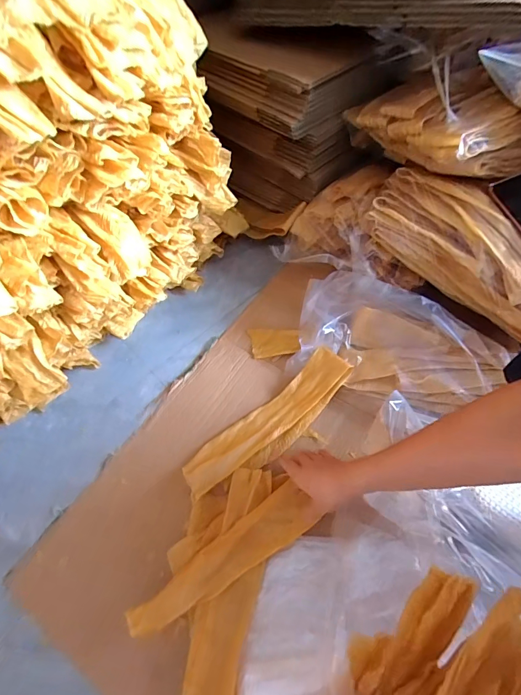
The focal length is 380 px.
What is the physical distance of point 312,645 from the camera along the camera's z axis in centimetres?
47.3

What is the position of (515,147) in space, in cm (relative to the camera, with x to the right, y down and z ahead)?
(43.7, -34.2, 64.4)

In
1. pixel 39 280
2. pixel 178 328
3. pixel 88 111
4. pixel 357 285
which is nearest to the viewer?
pixel 88 111

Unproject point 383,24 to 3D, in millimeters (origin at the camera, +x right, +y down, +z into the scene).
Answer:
(214, -560, 651)

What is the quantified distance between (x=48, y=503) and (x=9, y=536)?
0.220 feet

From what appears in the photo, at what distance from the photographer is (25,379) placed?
0.61 metres

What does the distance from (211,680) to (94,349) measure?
0.58 meters

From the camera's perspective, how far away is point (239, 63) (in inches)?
30.73

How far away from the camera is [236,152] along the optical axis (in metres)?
0.94

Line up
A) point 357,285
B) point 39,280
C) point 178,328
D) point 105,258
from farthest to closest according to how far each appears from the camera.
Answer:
point 178,328 > point 357,285 > point 105,258 > point 39,280

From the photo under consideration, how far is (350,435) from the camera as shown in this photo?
0.65m

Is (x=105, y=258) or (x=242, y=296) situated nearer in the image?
(x=105, y=258)

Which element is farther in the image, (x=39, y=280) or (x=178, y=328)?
(x=178, y=328)

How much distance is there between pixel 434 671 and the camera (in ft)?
1.18

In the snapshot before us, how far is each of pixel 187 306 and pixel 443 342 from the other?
0.53 meters

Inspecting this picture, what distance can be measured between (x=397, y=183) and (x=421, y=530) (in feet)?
1.98

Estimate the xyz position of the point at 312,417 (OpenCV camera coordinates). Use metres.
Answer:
(0.089, 0.121, 0.647)

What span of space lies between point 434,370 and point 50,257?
0.66 meters

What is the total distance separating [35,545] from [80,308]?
379 millimetres

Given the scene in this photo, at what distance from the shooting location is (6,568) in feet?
1.85

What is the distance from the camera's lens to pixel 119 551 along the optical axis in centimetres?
55.0

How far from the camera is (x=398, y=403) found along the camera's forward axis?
21.34 inches
